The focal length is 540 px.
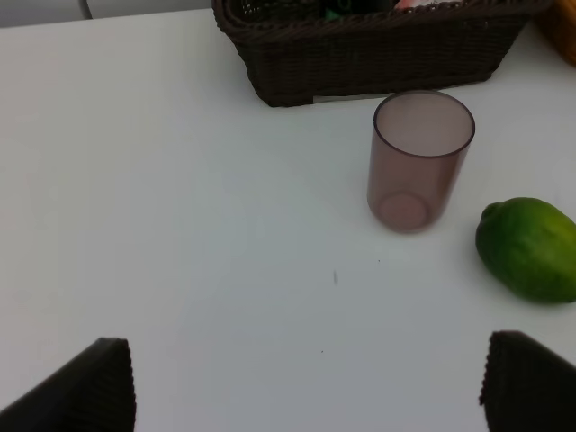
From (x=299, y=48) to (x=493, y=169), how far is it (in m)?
0.20

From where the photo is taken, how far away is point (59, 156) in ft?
1.65

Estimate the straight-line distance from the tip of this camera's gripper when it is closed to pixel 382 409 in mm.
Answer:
262

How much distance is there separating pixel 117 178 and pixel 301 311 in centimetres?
20.9

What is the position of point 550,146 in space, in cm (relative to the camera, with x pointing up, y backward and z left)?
(6.6, -50.0, -23.3)

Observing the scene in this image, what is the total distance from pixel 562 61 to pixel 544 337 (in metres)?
0.32

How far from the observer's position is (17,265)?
43.3 cm

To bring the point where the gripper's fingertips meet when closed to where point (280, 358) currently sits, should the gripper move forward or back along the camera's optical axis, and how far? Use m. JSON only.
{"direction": "forward", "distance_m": 0.261}

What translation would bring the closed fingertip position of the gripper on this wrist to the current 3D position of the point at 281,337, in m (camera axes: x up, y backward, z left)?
(-0.055, -0.270, 0.012)

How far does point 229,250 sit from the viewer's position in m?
0.44

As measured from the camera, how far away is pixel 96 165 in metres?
0.50

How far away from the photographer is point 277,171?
488 millimetres

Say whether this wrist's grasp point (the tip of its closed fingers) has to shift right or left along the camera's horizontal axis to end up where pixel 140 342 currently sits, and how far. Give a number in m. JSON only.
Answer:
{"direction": "left", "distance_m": 0.113}

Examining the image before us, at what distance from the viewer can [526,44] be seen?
1.921 ft

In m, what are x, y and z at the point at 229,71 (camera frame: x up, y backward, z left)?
(0.154, -0.570, 0.066)

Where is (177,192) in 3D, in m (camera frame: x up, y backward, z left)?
(0.024, -0.475, 0.100)

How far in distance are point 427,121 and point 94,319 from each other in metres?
0.29

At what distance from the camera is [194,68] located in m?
0.57

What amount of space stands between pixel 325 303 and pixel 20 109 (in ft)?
1.19

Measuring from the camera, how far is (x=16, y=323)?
0.41 meters

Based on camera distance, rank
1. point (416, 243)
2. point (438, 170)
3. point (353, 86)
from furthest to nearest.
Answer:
point (353, 86) > point (416, 243) > point (438, 170)

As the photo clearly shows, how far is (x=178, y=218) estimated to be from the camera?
459mm

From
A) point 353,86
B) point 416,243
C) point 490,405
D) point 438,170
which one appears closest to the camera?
point 490,405

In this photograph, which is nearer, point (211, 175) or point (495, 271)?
point (495, 271)

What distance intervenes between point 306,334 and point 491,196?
203 millimetres

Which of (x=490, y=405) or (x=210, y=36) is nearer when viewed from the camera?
(x=490, y=405)
